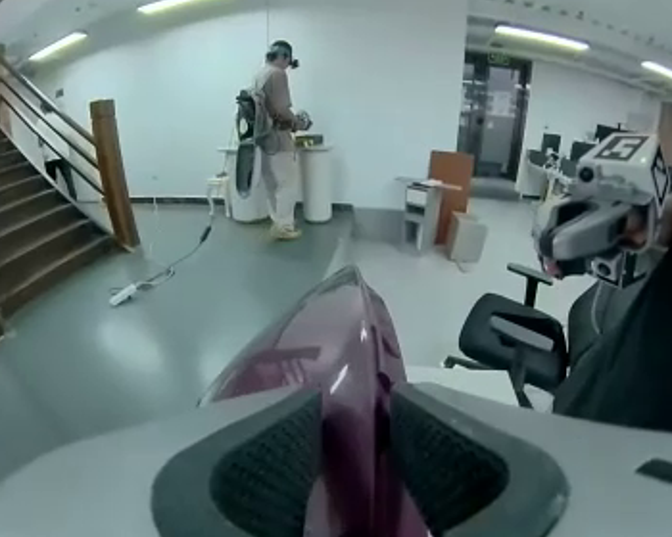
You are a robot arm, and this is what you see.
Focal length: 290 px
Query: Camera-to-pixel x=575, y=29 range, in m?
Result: It's about 2.18 m away.
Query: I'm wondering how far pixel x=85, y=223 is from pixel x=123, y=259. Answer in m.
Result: Best guess: 0.56 m.
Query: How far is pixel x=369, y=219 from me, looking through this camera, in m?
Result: About 3.06 m from the camera.
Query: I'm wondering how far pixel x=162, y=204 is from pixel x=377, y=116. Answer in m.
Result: They're about 2.84 m apart.
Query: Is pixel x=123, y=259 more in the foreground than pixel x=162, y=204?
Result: yes
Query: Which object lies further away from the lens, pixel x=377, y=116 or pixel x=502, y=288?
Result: Pixel x=377, y=116 lies farther out.
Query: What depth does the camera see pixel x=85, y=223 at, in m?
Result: 2.10 m or so.
